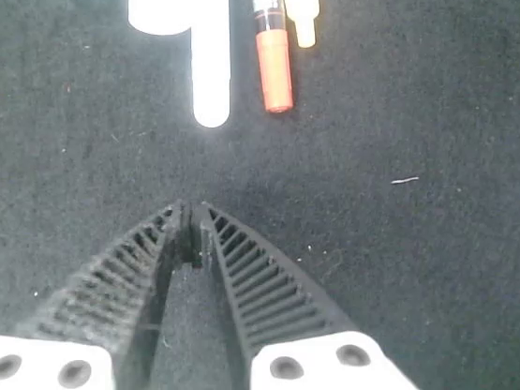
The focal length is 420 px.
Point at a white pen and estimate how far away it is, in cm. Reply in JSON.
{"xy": [211, 52], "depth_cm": 12.8}
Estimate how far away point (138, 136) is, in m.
0.14
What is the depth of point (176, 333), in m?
0.14
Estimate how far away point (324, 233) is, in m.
0.14
